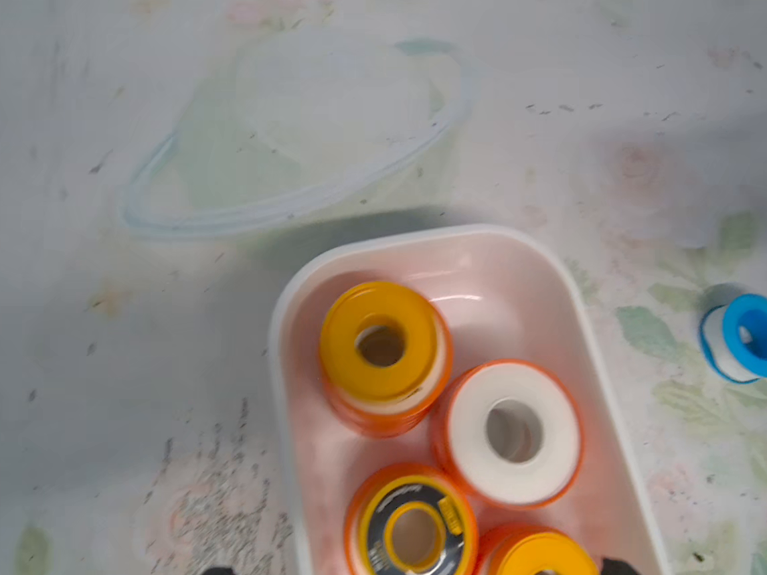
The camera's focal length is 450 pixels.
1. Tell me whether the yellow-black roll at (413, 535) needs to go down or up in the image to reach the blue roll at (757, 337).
Up
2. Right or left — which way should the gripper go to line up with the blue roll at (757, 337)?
Right
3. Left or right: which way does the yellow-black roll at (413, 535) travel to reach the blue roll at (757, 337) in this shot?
Right
